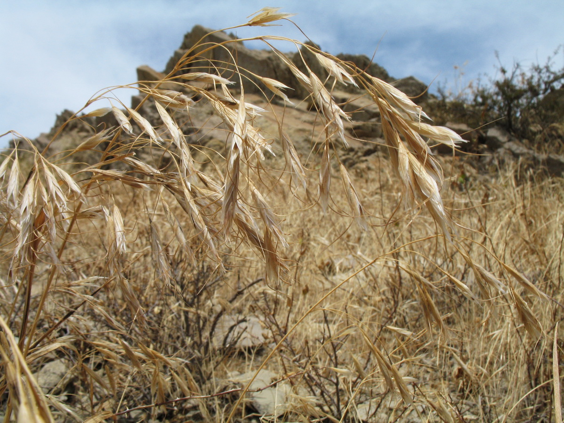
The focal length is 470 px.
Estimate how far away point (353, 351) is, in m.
1.360
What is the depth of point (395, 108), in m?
0.951
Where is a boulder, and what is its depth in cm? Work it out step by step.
Location: (267, 395)
Edge pixels: (243, 373), (285, 411)
Size in pixels = √((285 − 243)² + (411 − 373)²) = 57 px
Actual size ≈ 15.0 cm
Depth = focal length × actual size / size in pixels = 470 × 15.0 / 57 = 123.7 cm
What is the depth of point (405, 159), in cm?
93.0
